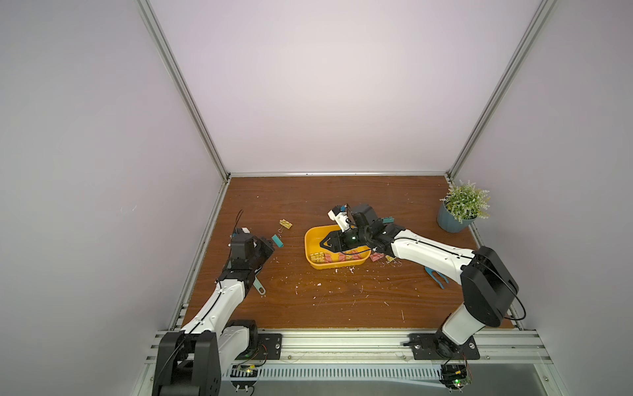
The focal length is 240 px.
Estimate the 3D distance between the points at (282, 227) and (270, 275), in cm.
21.5
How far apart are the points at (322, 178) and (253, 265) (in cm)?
62.2
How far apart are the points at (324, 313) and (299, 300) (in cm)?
9.6
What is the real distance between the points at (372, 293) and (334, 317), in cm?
15.9
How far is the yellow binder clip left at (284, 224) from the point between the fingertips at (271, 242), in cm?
14.5
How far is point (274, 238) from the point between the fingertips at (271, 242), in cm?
2.7
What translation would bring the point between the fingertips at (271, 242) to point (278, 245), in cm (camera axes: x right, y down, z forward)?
2.6, 1.4, 1.2
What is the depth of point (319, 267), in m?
0.902
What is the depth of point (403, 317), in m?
0.801
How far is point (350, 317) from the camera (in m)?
0.801
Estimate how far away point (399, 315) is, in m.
0.805
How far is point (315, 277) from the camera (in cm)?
89.2
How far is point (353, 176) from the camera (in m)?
1.256
